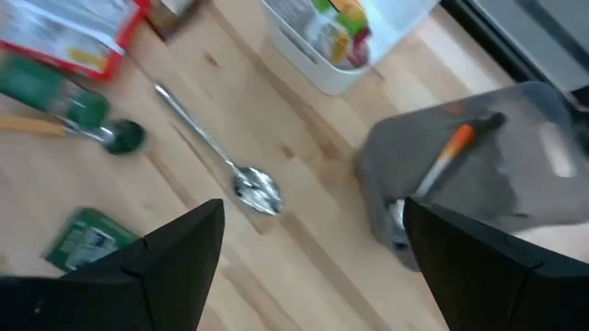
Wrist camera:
Ignoring the half of the frame that the part of the white bin at (396,15) is in, which half remains to look at, right or left? Left
Nudging the spoon at (256,191) sideways with fingers on its right side in the camera's view: away from the gripper or toward the gripper? Away from the gripper
Pushing the white bin at (396,15) leftward: does that bring it nearer the image centre? Yes
If a perception system reported the spoon at (256,191)'s side relative to the gripper in the camera view with left and right swapped by a bug, which side would it report, left or right? Right
